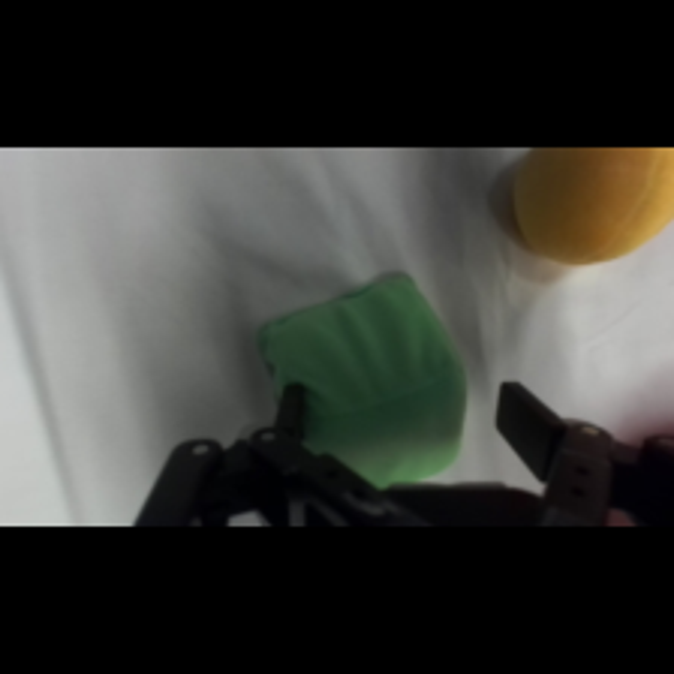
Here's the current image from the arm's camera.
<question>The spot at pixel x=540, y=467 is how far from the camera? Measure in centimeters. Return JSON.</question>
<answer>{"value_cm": 12.1}</answer>
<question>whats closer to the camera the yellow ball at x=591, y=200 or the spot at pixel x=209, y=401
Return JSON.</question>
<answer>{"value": "yellow ball at x=591, y=200"}</answer>
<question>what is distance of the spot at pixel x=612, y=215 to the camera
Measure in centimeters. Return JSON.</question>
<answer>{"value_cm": 14.0}</answer>
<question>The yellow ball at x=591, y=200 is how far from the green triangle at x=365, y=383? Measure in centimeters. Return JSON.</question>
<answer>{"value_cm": 11.3}</answer>
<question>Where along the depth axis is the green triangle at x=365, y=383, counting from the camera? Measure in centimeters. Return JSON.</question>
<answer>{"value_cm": 14.8}</answer>
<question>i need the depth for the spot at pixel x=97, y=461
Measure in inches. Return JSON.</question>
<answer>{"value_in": 6.5}</answer>
